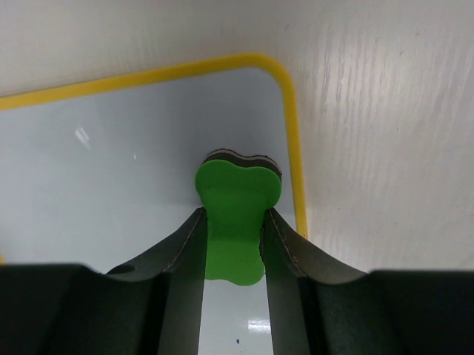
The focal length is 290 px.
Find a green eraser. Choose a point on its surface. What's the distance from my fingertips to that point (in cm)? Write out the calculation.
Where the fingertips would meet: pixel (235, 215), depth ~ 14.9 cm
Green eraser: pixel (237, 184), depth ~ 13.3 cm
Ahead = object depth - fingertip depth = 13.3 - 14.9 = -1.6 cm
Right of the fingertips ~ 0.1 cm
Down from the fingertips ~ -1.6 cm
Distance = sqrt(ahead**2 + right**2 + down**2) = sqrt((-1.6)**2 + 0.1**2 + (-1.6)**2) = 2.3 cm
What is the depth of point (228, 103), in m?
0.14
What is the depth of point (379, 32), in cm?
12.1
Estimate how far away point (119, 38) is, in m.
0.13
